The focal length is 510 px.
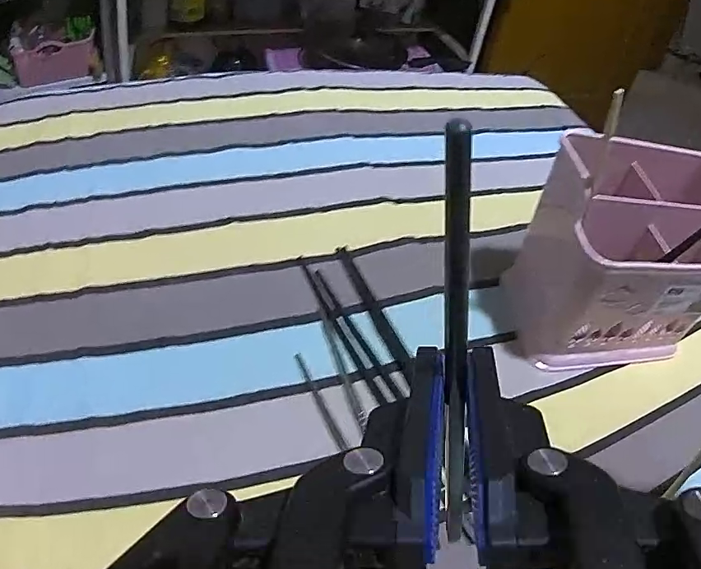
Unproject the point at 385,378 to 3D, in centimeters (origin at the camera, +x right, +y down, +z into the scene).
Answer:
(2.2, 6.2, 33.1)

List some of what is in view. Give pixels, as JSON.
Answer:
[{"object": "black chopstick", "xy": [457, 232]}]

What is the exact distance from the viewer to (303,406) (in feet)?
1.026

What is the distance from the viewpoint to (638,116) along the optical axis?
2.238 metres

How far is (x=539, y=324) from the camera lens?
337 mm

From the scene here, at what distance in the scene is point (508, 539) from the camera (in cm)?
6.5

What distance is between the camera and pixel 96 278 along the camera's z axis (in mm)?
352

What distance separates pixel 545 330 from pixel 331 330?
5.84 inches

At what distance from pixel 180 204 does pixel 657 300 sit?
1.243 feet

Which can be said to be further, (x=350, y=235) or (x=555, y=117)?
(x=555, y=117)

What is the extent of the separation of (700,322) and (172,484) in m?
0.444

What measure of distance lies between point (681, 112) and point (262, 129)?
294.1 cm

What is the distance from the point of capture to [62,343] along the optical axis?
314mm

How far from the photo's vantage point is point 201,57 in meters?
1.463

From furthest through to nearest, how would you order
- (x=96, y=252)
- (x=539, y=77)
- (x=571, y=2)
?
(x=539, y=77)
(x=571, y=2)
(x=96, y=252)

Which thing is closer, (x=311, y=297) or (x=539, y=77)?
(x=311, y=297)

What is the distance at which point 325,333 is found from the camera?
34.9 cm

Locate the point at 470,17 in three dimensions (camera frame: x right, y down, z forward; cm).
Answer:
(34.9, -83.4, 139.8)
